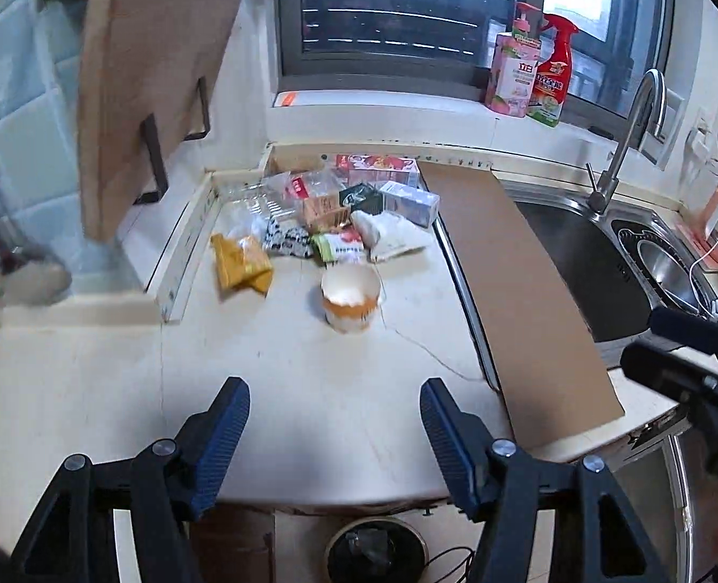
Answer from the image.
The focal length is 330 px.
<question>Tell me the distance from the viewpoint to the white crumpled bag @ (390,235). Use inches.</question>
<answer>15.4 inches, roughly.</answer>
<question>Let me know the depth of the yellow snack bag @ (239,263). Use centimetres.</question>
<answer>Maybe 32.9 centimetres.</answer>
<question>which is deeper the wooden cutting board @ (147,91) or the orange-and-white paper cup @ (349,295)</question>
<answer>The orange-and-white paper cup, I'd say.</answer>
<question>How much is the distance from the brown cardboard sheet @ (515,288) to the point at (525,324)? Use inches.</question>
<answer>It comes to 2.2 inches.</answer>
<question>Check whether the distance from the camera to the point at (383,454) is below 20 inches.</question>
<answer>Yes</answer>
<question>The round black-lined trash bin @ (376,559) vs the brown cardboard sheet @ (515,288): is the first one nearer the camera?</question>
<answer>No</answer>
